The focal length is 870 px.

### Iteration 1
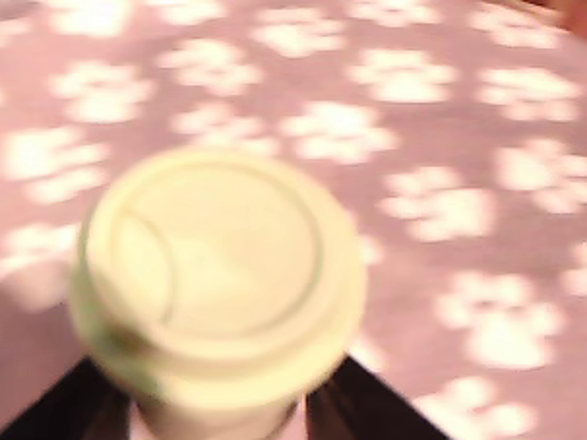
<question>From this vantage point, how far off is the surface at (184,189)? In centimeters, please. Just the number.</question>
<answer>10.5</answer>
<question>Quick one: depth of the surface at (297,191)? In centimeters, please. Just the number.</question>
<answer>10.6</answer>

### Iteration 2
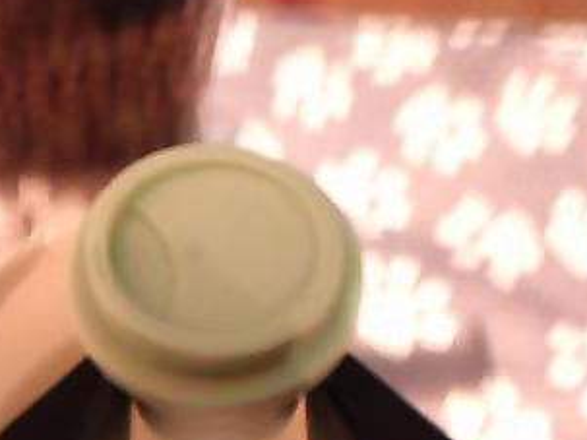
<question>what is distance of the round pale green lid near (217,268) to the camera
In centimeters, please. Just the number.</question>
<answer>10.1</answer>
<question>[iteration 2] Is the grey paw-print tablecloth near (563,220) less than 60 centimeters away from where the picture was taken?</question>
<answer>Yes.</answer>
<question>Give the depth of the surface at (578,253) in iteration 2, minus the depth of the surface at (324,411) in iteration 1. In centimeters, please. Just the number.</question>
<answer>19.6</answer>
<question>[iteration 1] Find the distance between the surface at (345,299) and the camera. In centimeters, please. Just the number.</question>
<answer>10.2</answer>
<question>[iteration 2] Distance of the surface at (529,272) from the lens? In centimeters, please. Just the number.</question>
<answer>29.6</answer>
